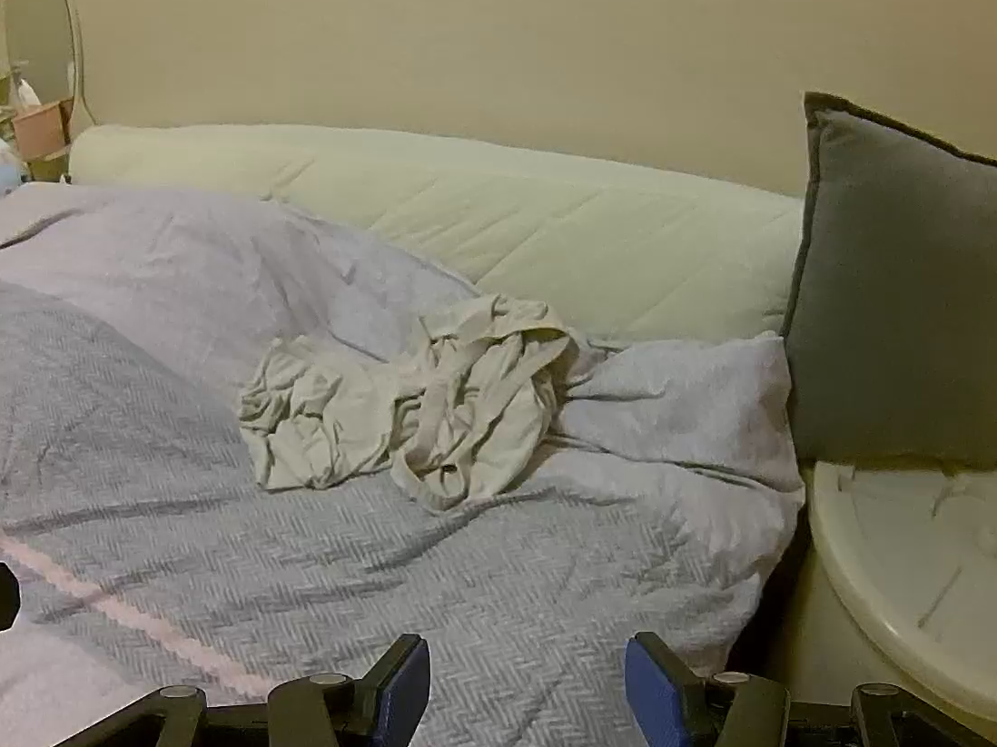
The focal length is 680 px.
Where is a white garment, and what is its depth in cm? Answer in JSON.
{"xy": [459, 411], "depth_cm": 73.7}
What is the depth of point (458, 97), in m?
0.81
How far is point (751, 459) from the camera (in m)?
0.66
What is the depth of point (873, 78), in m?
0.58
